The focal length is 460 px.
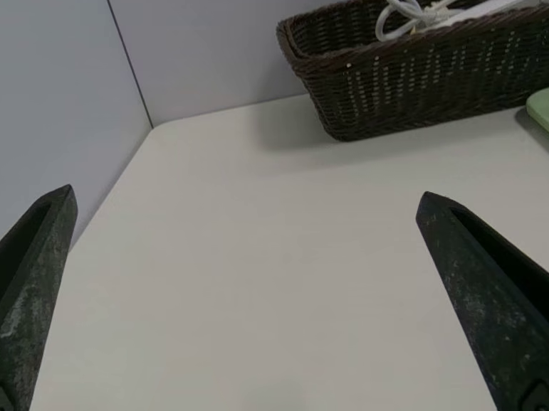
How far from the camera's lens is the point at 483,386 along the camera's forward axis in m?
0.23

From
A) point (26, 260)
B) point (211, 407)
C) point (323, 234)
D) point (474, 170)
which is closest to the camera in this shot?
point (26, 260)

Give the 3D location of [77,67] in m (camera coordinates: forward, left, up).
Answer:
(0.480, 0.215, 0.151)

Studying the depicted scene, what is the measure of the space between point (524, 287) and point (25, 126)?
0.40 metres

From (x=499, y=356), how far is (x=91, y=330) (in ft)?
0.94

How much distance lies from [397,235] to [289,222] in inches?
3.36

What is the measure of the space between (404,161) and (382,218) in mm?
90

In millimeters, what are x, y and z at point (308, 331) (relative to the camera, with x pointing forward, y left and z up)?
(280, -20, -76)

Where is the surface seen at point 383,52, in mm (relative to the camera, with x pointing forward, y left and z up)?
(401, -89, 127)

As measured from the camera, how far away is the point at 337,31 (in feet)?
1.86

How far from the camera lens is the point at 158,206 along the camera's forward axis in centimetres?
45.3

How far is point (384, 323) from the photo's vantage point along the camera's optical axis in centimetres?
27.5

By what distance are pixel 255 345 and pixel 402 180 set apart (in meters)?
0.20

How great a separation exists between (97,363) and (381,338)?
178mm

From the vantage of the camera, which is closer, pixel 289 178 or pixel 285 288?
pixel 285 288

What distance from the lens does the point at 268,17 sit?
590 millimetres

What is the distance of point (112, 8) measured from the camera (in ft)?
1.93

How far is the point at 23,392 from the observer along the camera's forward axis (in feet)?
0.25

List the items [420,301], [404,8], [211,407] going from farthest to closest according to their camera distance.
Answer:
[404,8]
[420,301]
[211,407]

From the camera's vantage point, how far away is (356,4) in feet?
1.82

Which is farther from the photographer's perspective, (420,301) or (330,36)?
(330,36)

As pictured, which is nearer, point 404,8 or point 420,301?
point 420,301

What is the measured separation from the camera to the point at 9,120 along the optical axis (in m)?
0.35
